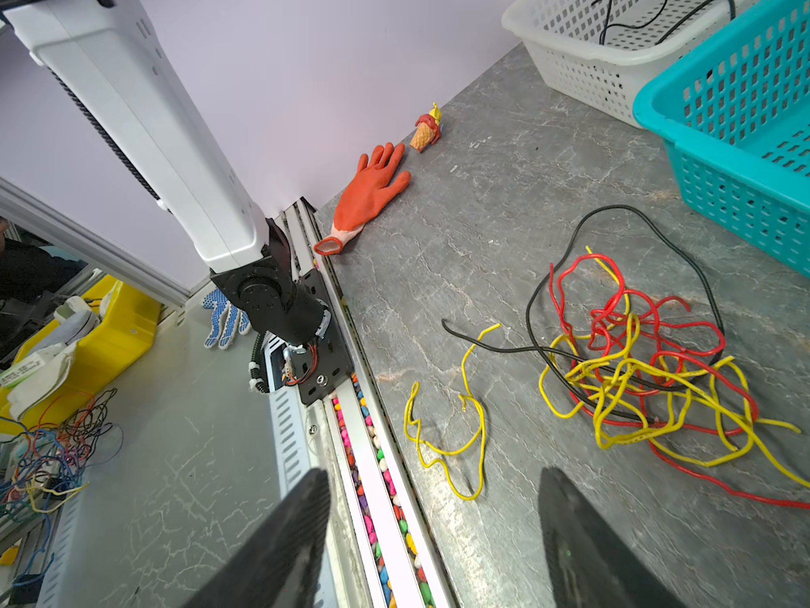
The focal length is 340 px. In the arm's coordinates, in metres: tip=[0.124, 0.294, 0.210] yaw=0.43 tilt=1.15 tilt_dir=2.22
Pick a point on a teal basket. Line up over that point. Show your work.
Teal basket: pixel (780, 115)
Spot straight below the gripper: (553, 531)
Error right in the image ~ 0.265 m
Error up in the image ~ 0.285 m
Image right, in the arm's axes = (cos(yaw), sin(yaw)) = (cos(0.43), sin(0.43)) = (0.909, 0.417)
Image up, in the arm's axes = (-sin(yaw), cos(yaw)) = (-0.417, 0.909)
Move = error right * image right + error up * image up = 0.265 * (0.909, 0.417) + 0.285 * (-0.417, 0.909) = (0.122, 0.370) m
New position = tip + move = (0.124, 0.294) + (0.122, 0.370) = (0.246, 0.664) m
Length of the move = sqrt(0.122**2 + 0.370**2) = 0.390 m
Lined up already (within 0.02 m)? 0.390 >= 0.02, so no
